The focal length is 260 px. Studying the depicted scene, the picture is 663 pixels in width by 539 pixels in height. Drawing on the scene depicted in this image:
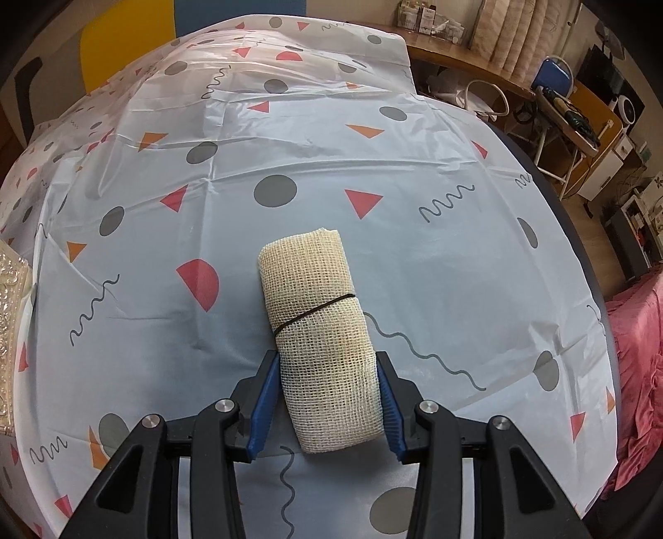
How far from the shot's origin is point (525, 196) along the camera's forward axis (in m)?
0.190

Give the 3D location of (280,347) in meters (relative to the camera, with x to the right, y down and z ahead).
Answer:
(-0.021, 0.027, 0.116)

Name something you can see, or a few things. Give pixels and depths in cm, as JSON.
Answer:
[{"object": "beige gauze roll", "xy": [321, 332], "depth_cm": 11.0}, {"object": "tablecloth", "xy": [414, 257], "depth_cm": 15.3}]

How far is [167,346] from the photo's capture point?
0.124m

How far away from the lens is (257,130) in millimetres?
197

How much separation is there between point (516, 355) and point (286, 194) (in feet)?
0.629

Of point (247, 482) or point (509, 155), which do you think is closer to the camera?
point (247, 482)

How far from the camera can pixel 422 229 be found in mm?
162

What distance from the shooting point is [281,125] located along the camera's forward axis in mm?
201

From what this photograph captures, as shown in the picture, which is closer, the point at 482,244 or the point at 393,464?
the point at 393,464

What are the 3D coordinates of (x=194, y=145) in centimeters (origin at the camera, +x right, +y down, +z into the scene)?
(-12.4, -13.6, 18.9)

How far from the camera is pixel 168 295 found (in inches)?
5.35

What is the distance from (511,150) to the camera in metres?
0.227

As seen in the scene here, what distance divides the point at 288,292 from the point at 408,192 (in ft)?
0.406

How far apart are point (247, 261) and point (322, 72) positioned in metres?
0.309

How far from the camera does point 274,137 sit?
0.193 m

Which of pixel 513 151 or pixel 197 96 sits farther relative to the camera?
pixel 513 151

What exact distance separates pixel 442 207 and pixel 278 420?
0.179 meters
